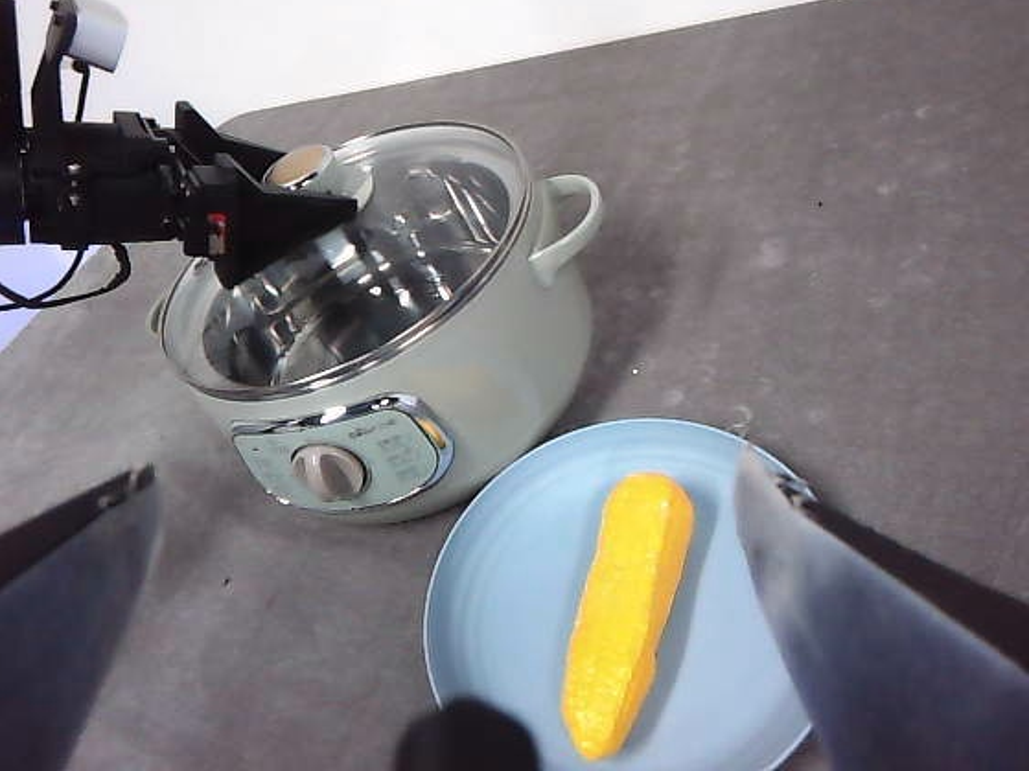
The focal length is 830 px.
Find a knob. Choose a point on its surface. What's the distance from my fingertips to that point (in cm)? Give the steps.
Where the fingertips would meet: at (454, 486), depth ≈ 13.4 cm
Knob: at (332, 471), depth ≈ 43.5 cm
Ahead = object depth - fingertip depth = 43.5 - 13.4 = 30.1 cm
Right of the fingertips ≈ -6.4 cm
Down from the fingertips ≈ 5.0 cm
Distance = sqrt(ahead^2 + right^2 + down^2) = sqrt(30.1^2 + (-6.4)^2 + 5.0^2) = 31.2 cm
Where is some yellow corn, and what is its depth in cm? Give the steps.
Position in the image: (647, 527)
Edges: (580, 605), (664, 626)
Span in pixels = sqrt((664 - 580)^2 + (626 - 605)^2) = 87 px
Actual span ≈ 3.7 cm
Distance from the camera = focal length * actual span / span in pixels = 830 * 3.7 / 87 = 35.3 cm
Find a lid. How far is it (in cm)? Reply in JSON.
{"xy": [442, 192], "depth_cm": 55.9}
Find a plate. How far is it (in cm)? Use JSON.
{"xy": [724, 707], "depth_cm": 35.5}
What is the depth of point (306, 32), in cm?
98.1
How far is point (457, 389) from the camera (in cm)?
43.1
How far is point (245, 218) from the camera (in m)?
0.436
